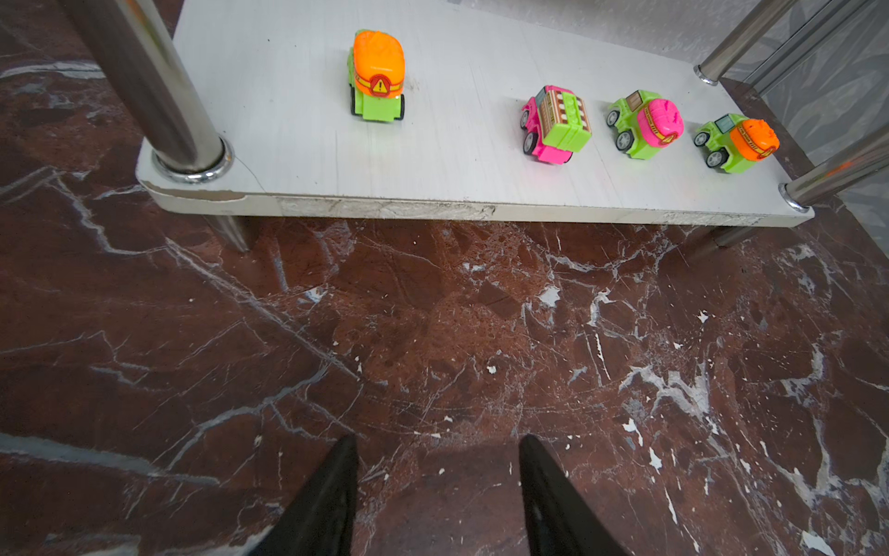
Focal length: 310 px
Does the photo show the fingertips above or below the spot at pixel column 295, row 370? below
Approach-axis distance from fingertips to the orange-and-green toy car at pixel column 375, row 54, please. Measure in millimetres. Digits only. 123
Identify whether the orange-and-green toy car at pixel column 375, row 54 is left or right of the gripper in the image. left
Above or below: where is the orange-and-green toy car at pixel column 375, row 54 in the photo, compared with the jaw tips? above
